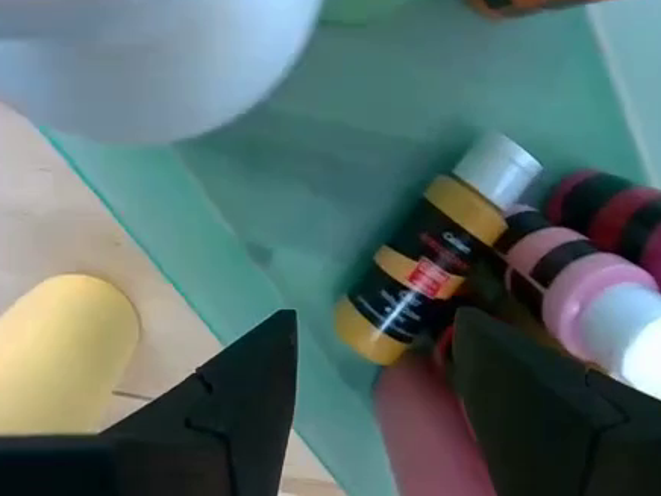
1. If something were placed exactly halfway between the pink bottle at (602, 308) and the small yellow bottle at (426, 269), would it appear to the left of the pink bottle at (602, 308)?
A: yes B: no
A
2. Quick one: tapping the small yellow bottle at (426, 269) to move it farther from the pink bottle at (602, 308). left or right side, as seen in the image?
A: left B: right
B
